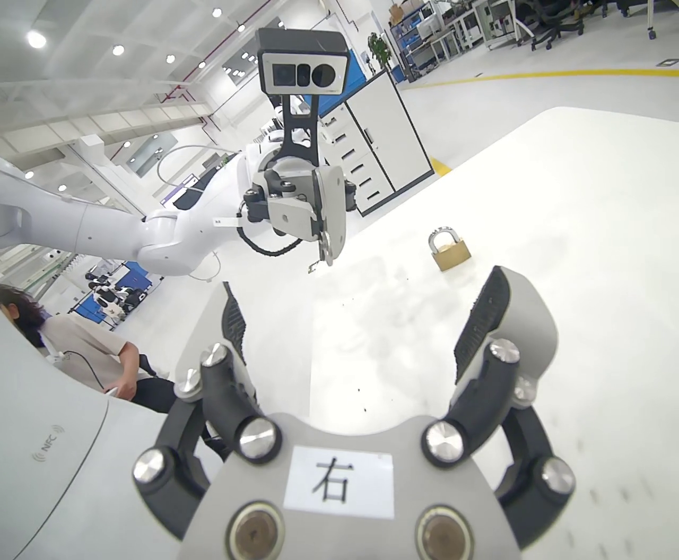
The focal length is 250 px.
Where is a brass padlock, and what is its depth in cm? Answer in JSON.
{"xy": [449, 255], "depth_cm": 33.8}
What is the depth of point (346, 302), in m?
0.443
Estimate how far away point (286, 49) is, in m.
0.163
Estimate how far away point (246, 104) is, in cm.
539.3
